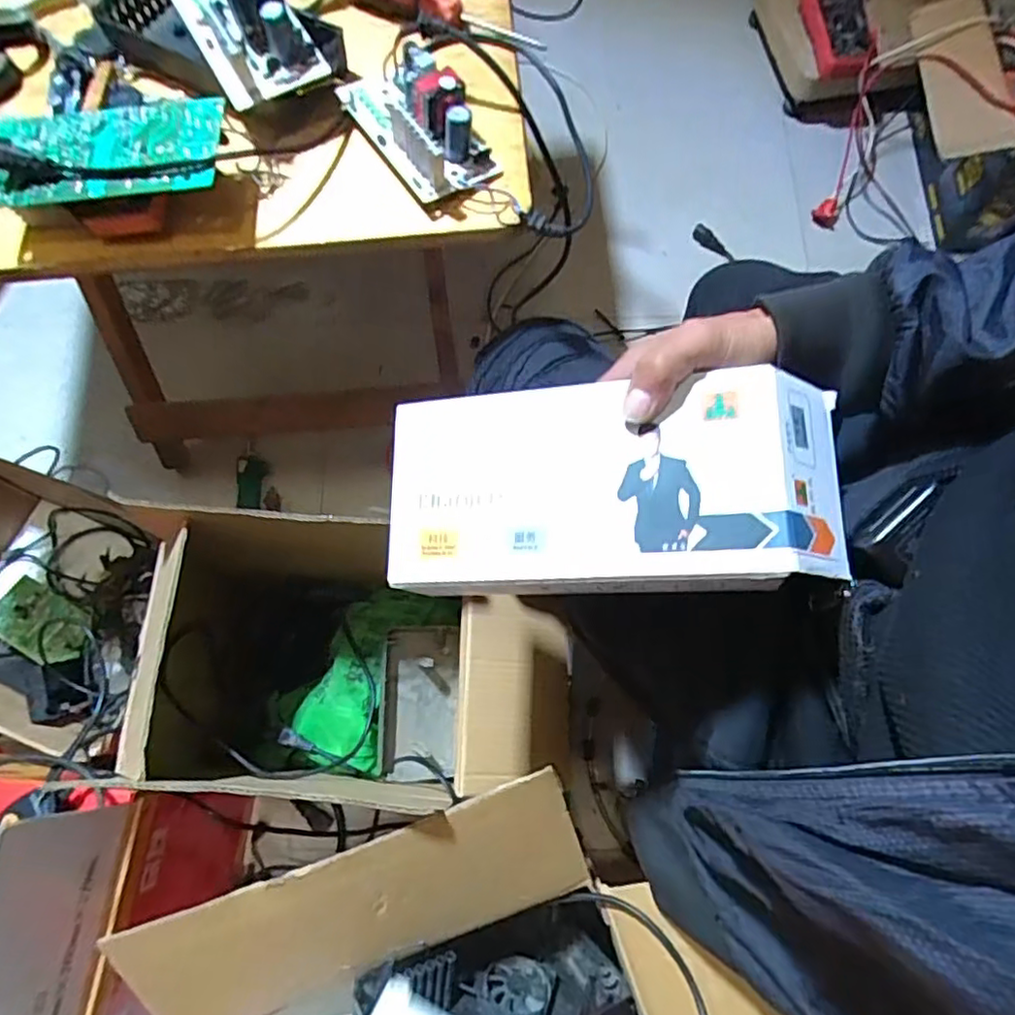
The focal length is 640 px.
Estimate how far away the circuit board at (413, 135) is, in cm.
44.7
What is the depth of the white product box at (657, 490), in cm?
38.1
